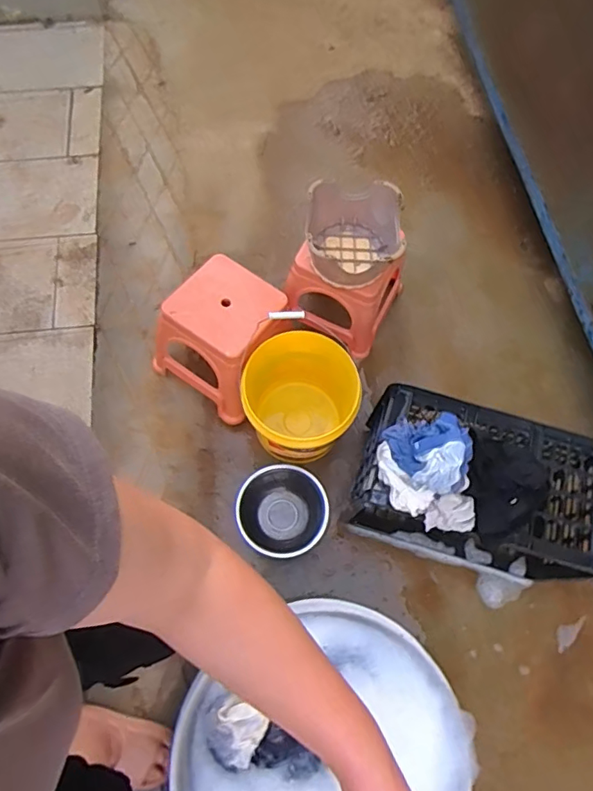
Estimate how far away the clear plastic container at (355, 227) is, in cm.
117.2
